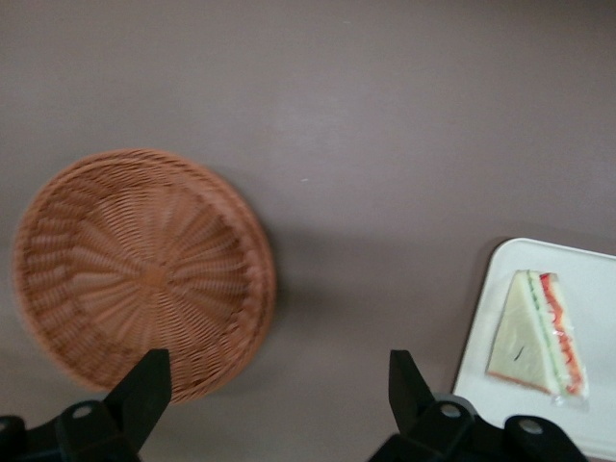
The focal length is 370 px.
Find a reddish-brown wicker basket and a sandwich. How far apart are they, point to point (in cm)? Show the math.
Reddish-brown wicker basket: pixel (145, 269), depth: about 45.6 cm
Sandwich: pixel (538, 332), depth: about 47.1 cm
Difference in the image plane: about 49.8 cm
Depth difference = 47.1 - 45.6 = 1.5 cm
Straight-line distance = sqrt(difference in the image plane^2 + depth difference^2) = sqrt(49.8^2 + 1.5^2) = 49.8 cm
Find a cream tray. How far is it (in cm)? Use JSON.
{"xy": [597, 288], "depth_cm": 46.4}
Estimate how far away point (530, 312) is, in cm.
46.7
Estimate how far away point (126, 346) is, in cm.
46.6
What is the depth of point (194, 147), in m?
0.441
